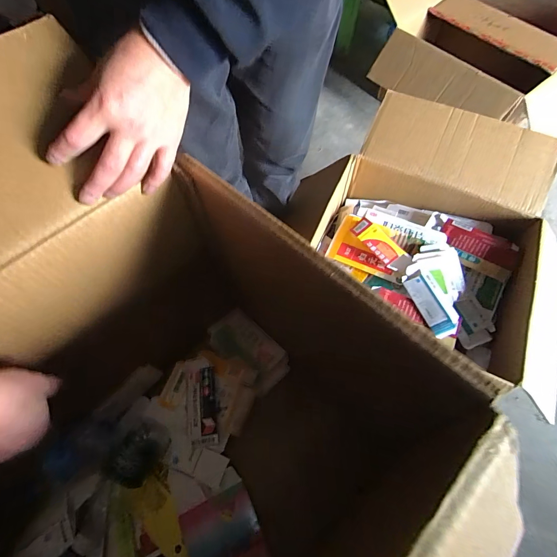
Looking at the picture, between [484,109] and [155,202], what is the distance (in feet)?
3.71

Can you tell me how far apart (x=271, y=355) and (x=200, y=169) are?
35.8cm

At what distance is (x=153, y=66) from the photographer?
0.931 feet

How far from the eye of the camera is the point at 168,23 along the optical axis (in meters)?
0.27

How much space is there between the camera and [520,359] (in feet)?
1.98

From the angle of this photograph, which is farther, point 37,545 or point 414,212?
point 414,212

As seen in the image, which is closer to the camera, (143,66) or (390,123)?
(143,66)

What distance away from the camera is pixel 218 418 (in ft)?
1.70

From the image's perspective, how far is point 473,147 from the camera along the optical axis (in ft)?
2.54

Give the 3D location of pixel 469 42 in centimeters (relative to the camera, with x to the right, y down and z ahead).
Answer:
(67.8, -83.7, 111.9)

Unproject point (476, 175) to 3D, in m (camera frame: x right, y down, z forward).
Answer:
(0.473, -0.246, 0.753)

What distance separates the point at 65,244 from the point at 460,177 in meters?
0.81

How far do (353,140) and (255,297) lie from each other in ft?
2.99

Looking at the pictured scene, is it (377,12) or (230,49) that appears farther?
(377,12)

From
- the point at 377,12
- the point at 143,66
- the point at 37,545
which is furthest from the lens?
the point at 377,12

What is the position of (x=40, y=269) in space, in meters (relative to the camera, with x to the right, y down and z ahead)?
(-0.247, -0.009, 0.328)

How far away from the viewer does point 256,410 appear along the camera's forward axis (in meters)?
0.55

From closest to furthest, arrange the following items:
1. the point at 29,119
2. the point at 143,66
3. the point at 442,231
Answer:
the point at 143,66 → the point at 29,119 → the point at 442,231

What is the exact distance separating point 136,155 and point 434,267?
64.2 cm

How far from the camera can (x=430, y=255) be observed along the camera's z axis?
2.367ft

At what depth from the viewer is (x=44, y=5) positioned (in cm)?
59.5

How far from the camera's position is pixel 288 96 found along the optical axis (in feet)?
1.73

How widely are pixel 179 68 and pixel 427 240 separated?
67.1 centimetres
